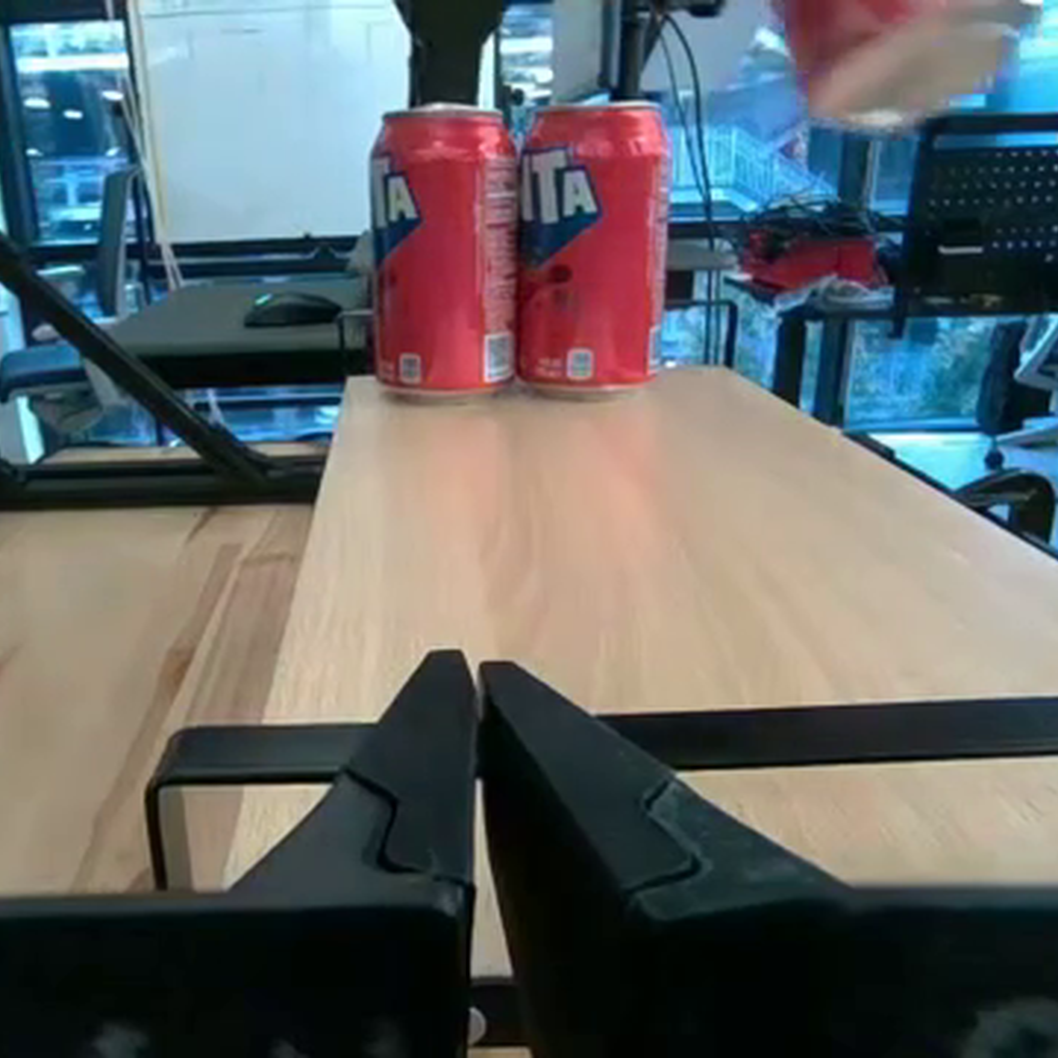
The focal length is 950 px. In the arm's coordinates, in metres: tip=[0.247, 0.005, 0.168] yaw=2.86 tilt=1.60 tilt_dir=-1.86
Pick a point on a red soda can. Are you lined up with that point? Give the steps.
Red soda can: pixel (448, 148)
Spot straight below the gripper: (490, 975)
Error right in the picture ≈ 0.010 m, after correcting for the viewing angle (in raw pixels, the point is left of the landing spot)
Error up in the picture ≈ 0.316 m
Picture right, in the arm's axes = (cos(yaw), sin(yaw)) = (cos(2.86), sin(2.86)) = (-0.961, 0.278)
Picture up, in the arm's axes = (-sin(yaw), cos(yaw)) = (-0.278, -0.961)
Move = error right × picture right + error up × picture up = 0.010 × (-0.961, 0.278) + 0.316 × (-0.278, -0.961) = (-0.097, -0.301) m
Target = tip + move = (0.247, 0.005) + (-0.097, -0.301) = (0.150, -0.296) m
Length of the move = √((-0.097)² + (-0.301)²) = 0.316 m
Lined up (within 0.02 m)? 0.316 ≥ 0.02, so no
